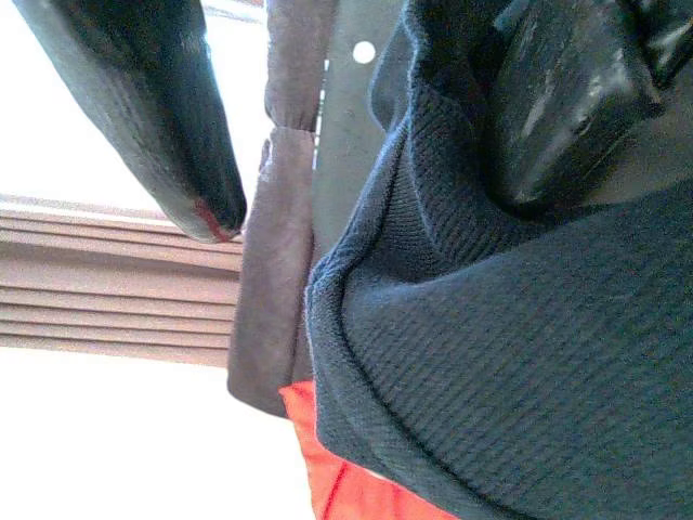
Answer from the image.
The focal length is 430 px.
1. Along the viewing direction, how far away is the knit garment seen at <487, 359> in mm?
~60 millimetres
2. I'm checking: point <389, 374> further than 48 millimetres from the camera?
yes
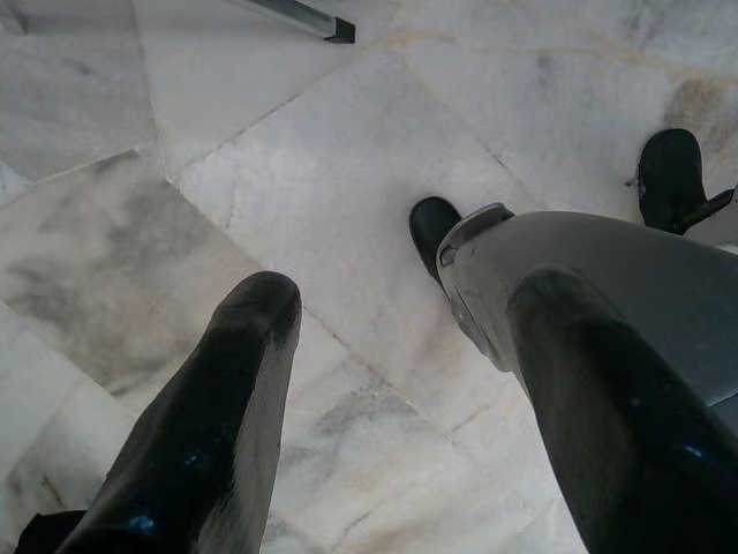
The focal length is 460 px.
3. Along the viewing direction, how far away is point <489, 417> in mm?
~633 millimetres
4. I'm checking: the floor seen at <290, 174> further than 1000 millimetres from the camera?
no
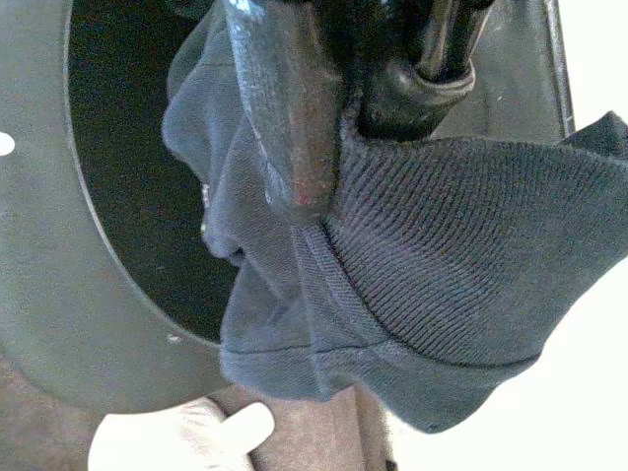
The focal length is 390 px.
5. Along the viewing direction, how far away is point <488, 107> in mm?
~366 millimetres
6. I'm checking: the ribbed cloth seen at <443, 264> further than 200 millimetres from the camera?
no
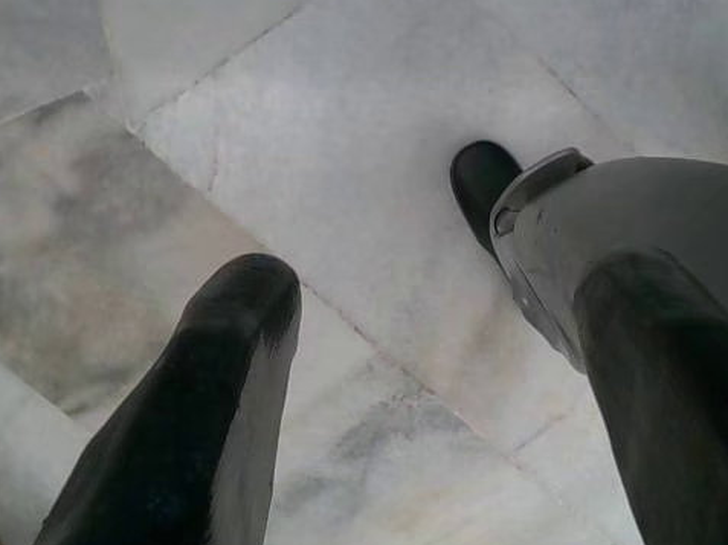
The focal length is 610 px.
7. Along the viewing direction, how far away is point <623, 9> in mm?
~534 millimetres
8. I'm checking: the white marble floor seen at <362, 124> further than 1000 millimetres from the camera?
no
